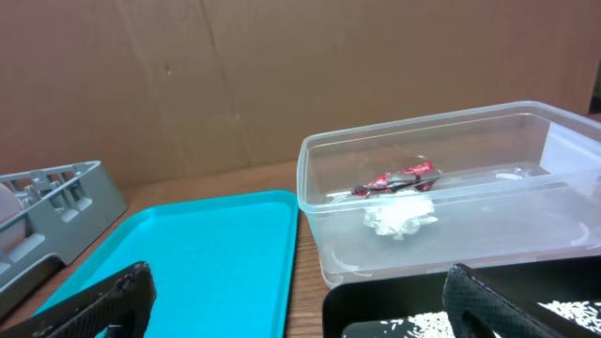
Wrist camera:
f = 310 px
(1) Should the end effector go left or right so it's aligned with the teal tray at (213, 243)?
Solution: Going by the photo, left.
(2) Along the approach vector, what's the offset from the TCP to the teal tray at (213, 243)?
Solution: Roughly 27.7cm ahead of the tips.
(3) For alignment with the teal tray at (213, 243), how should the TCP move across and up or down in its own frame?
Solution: Go 12.2cm to the left and 20.8cm down.
